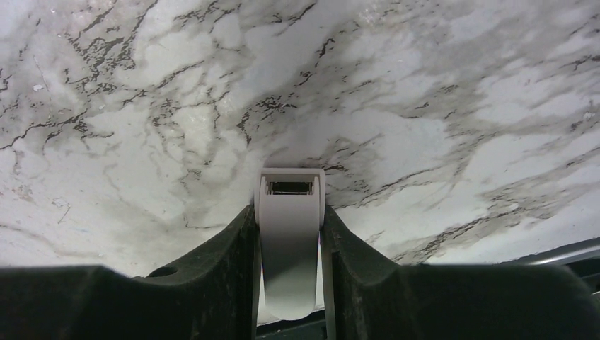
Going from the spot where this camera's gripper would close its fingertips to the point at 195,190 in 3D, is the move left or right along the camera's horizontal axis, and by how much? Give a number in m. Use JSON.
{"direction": "left", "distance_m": 0.044}

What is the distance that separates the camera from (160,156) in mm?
129

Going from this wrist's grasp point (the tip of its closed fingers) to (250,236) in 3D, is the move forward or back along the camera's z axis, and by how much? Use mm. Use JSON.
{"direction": "back", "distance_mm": 49}

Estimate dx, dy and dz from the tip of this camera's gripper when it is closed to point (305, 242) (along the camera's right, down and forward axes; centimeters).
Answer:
(0.7, 0.9, -2.8)

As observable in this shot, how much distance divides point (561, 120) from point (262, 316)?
0.213 m

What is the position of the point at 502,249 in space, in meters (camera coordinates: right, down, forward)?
(0.117, 0.046, 0.178)

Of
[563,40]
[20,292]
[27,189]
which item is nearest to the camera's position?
[20,292]

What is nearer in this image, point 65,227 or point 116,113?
point 116,113

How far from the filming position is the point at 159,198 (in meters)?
0.145

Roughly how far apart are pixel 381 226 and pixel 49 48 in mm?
156

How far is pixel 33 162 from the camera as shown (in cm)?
13.0

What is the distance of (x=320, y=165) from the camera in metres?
0.134

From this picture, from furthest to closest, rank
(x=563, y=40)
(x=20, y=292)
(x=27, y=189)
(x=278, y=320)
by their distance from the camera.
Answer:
(x=278, y=320) > (x=27, y=189) > (x=563, y=40) > (x=20, y=292)

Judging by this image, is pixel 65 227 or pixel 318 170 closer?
pixel 318 170

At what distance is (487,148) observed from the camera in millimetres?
129

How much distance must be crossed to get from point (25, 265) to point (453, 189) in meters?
0.243

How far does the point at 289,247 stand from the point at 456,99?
85 millimetres

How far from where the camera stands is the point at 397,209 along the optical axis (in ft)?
0.502

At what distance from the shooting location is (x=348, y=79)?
10.8 centimetres

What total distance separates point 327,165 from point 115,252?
133 mm

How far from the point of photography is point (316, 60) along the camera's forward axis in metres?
0.103

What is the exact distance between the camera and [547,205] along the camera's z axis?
6.03 inches

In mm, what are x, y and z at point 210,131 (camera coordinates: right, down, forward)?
(-36, -16, 121)

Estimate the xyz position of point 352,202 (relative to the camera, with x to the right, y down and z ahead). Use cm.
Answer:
(2.5, 1.5, 14.9)

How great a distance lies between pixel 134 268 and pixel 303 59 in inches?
6.39

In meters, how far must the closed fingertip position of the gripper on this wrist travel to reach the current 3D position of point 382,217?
0.047

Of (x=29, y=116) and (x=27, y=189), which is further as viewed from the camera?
(x=27, y=189)
